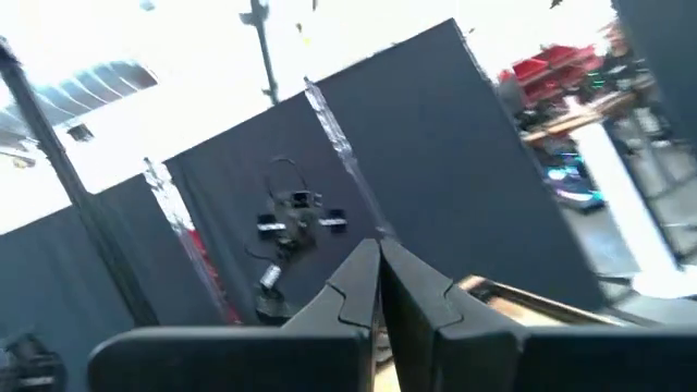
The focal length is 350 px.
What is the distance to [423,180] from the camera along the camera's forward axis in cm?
156.3

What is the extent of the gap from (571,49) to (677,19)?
0.751 m

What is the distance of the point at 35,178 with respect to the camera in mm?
1798

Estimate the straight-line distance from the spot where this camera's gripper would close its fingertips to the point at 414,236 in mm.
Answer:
1486

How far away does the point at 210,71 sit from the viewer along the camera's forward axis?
185.5cm

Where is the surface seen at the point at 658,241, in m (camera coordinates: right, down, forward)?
(1.503, 0.218, 1.686)

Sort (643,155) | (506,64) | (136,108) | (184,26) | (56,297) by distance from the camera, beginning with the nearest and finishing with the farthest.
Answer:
1. (56,297)
2. (184,26)
3. (136,108)
4. (506,64)
5. (643,155)

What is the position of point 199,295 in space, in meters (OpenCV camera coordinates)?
(-0.589, 0.403, 1.423)

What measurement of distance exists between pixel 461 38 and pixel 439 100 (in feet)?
0.980

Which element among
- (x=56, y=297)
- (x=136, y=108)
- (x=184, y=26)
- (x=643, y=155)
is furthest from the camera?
(x=643, y=155)

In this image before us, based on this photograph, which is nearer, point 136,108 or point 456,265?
point 456,265

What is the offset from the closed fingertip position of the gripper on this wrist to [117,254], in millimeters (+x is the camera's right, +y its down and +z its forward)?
(-465, 98, 590)

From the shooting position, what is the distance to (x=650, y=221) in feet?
5.473

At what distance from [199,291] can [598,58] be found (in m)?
2.835

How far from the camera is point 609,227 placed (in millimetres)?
2396

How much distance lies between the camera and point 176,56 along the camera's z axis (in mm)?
1705

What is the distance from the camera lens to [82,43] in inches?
59.29

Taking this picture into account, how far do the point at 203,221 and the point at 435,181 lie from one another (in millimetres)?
993

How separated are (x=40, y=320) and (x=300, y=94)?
1.290 metres

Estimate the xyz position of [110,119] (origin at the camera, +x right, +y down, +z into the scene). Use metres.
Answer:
(-1.317, -0.429, 1.967)

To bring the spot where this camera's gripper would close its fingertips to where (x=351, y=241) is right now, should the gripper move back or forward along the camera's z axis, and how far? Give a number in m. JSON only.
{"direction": "forward", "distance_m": 1.382}

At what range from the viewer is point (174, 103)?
1.958 metres

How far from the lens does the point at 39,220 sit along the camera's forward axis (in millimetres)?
1325

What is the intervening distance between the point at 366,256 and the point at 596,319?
63.0cm

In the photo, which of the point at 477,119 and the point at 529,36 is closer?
the point at 477,119

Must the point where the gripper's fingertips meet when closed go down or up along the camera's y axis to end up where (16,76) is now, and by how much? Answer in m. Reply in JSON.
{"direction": "up", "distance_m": 0.285}

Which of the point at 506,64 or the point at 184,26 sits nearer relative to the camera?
the point at 184,26
